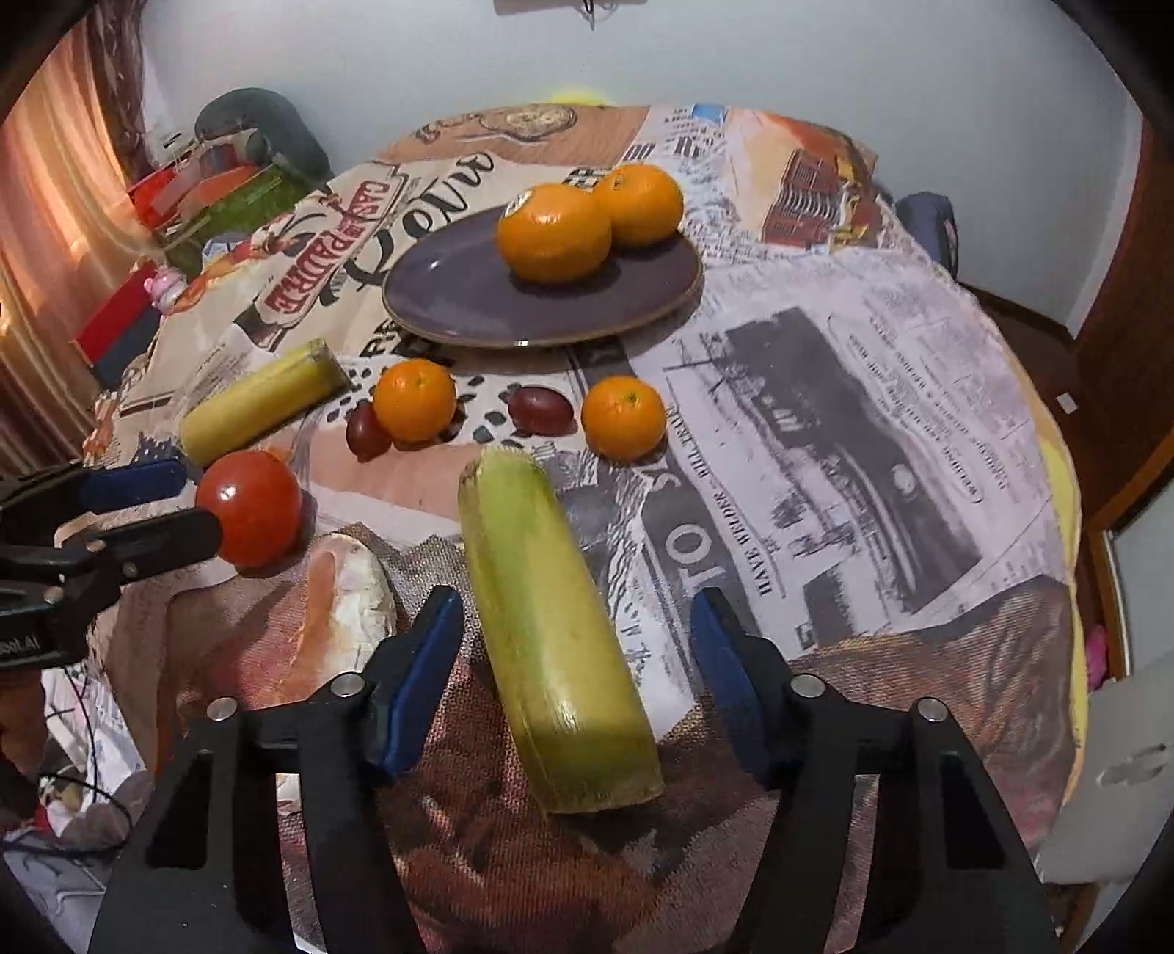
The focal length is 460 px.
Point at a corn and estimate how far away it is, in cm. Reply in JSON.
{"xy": [580, 730], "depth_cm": 9.3}
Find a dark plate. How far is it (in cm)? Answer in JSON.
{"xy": [450, 289], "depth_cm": 25.5}
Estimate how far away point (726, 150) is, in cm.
35.7
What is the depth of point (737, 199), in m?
0.309
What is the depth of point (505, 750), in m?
0.115
